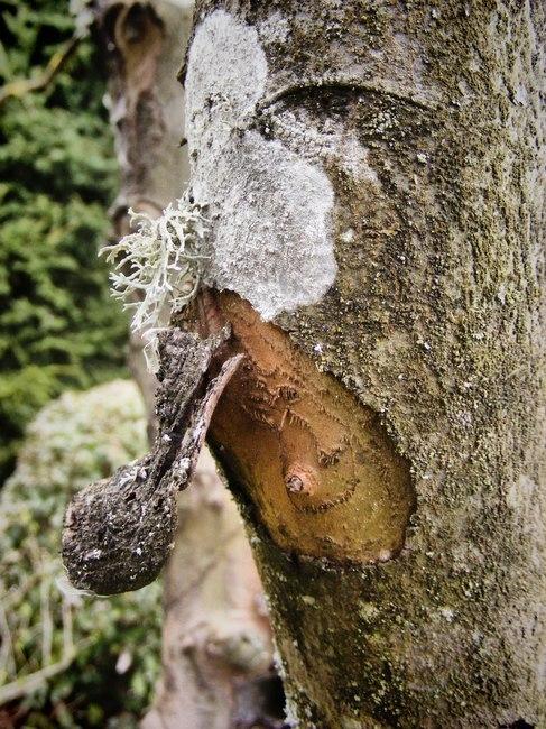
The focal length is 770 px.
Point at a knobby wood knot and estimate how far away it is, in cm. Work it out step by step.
Location: (151, 482)
Endpoints: (91, 590), (223, 330)
Apparent size = √((223 − 91)² + (590 − 330)²) = 292 px
Real size ≈ 7.8 cm
Distance = focal length × real size / apparent size = 770 × 7.8 / 292 = 20.6 cm
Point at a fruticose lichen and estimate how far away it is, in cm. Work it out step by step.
Location: (159, 267)
Endpoints: (148, 366), (186, 193)
Apparent size = √((186 − 148)² + (366 − 193)²) = 177 px
Real size ≈ 5.3 cm
Distance = focal length × real size / apparent size = 770 × 5.3 / 177 = 23.1 cm
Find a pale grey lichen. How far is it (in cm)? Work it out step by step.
Location: (252, 178)
Endpoints: (205, 19), (290, 308)
Apparent size = √((290 − 205)² + (308 − 19)²) = 301 px
Real size ≈ 8.2 cm
Distance = focal length × real size / apparent size = 770 × 8.2 / 301 = 21.0 cm
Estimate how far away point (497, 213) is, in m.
0.20
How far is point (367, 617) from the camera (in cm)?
21.7
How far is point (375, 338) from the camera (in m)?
0.20
